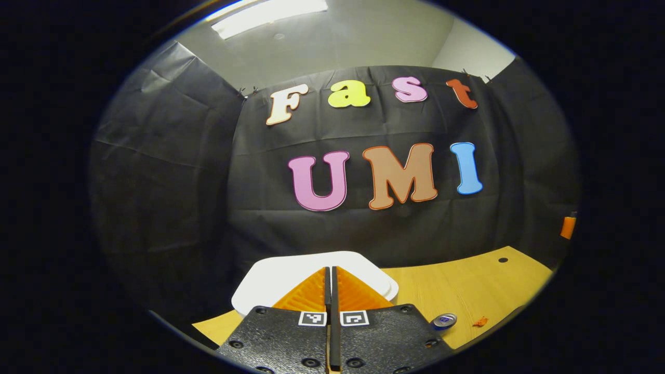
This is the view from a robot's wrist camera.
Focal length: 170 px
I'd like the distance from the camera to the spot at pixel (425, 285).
41.5 centimetres
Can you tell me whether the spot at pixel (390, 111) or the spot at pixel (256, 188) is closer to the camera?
The spot at pixel (390, 111)
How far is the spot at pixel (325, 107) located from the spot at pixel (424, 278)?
100.4 centimetres
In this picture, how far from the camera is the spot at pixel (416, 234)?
65.3 centimetres
